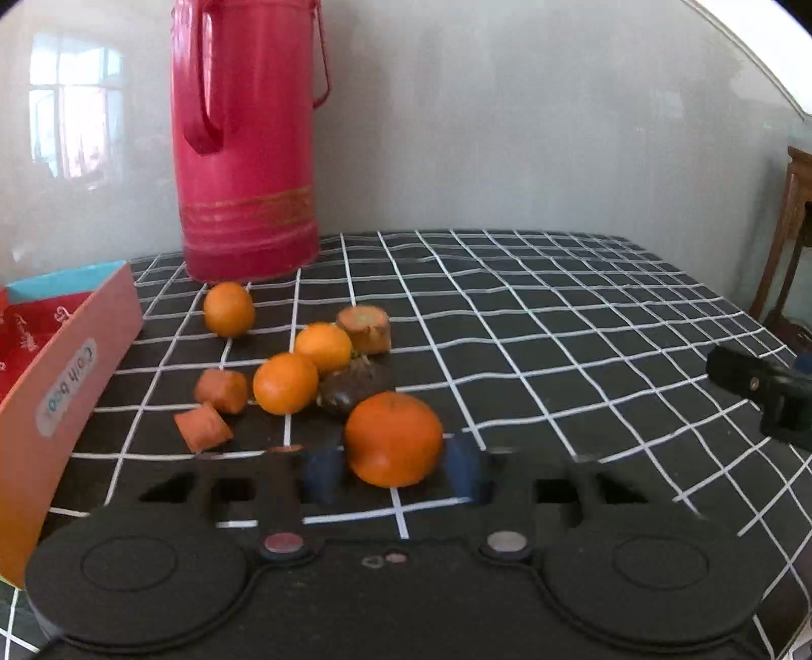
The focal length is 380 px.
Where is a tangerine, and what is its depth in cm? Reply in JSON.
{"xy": [393, 434], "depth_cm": 14.0}
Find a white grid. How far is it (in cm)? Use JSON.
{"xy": [407, 260], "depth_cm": 37.5}
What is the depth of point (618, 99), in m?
0.426
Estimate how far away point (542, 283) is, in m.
0.343
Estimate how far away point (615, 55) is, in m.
0.384
